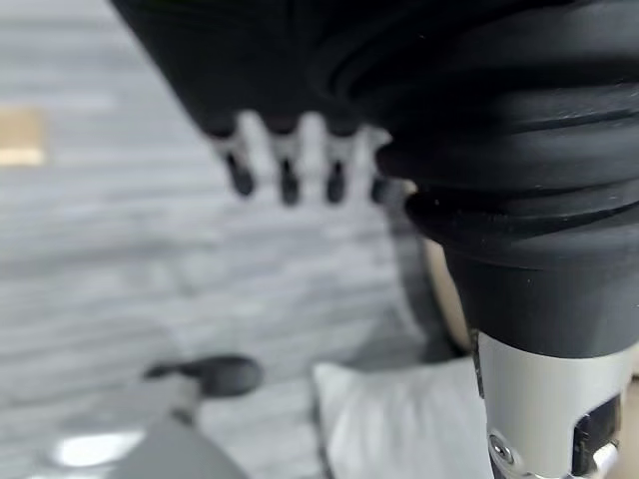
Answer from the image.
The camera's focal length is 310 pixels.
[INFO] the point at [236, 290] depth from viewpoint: 588 millimetres
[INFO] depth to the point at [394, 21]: 56 millimetres
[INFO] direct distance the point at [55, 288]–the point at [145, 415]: 400 millimetres
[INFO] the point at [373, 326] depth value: 636 millimetres
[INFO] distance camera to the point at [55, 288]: 514 millimetres
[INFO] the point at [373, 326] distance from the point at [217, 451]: 406 millimetres
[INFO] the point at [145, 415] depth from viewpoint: 256 millimetres
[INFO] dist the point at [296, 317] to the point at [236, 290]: 125 millimetres
